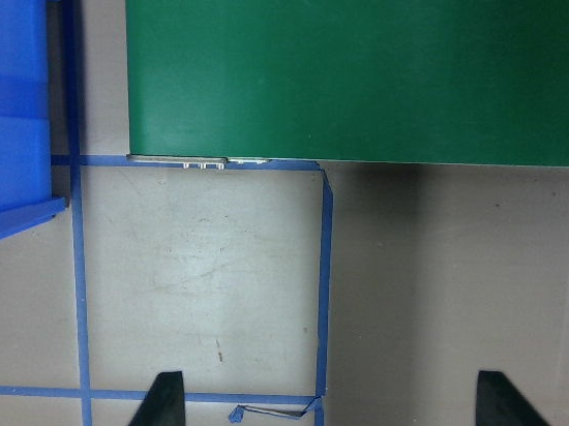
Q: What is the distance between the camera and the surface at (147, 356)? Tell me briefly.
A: The surface at (147, 356) is at a depth of 0.492 m.
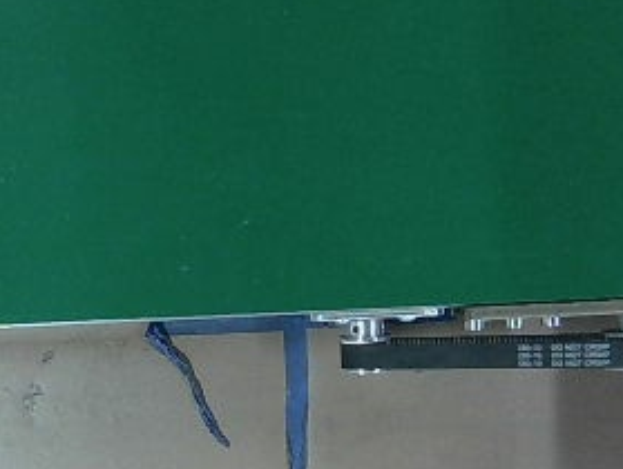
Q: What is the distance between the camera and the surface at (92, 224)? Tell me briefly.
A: The surface at (92, 224) is at a depth of 0.384 m.
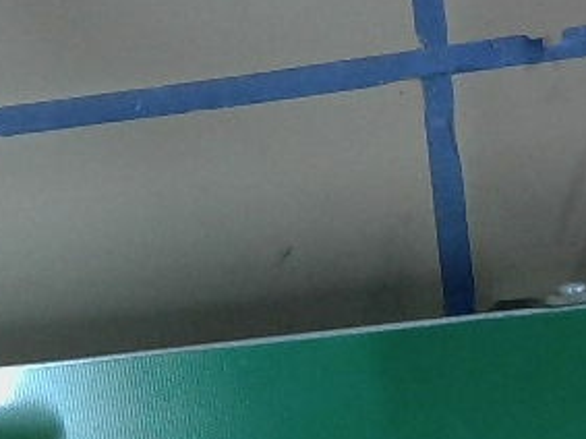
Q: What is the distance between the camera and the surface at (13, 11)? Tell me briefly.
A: The surface at (13, 11) is at a depth of 0.338 m.
